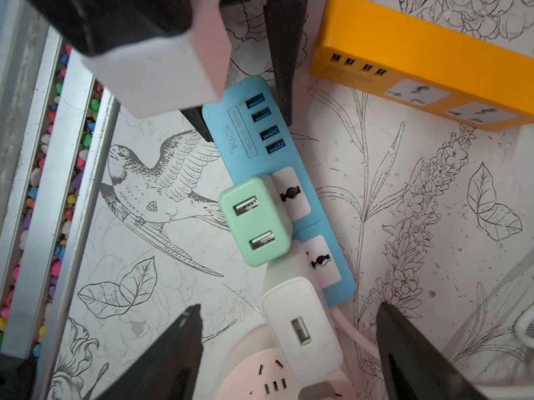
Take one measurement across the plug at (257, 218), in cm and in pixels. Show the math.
Actual size: about 4.2 cm
Edges: (241, 182), (275, 258)
Size in pixels = sqrt((275 - 241)^2 + (258 - 182)^2) = 83 px
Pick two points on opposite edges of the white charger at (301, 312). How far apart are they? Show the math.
Actual size: about 2.9 cm
Edges: (269, 326), (325, 303)
Size in pixels = sqrt((325 - 269)^2 + (326 - 303)^2) = 61 px
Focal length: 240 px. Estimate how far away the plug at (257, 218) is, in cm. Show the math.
Depth = focal length * actual size / size in pixels = 240 * 4.2 / 83 = 12.1 cm
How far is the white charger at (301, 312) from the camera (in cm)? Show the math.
Depth = focal length * actual size / size in pixels = 240 * 2.9 / 61 = 11.4 cm
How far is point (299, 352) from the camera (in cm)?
11.3
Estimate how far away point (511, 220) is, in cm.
20.6
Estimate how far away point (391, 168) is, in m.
0.20
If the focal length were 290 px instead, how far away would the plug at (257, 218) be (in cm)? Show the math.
Depth = focal length * actual size / size in pixels = 290 * 4.2 / 83 = 14.7 cm
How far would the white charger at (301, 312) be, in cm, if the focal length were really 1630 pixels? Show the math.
Depth = focal length * actual size / size in pixels = 1630 * 2.9 / 61 = 77.5 cm
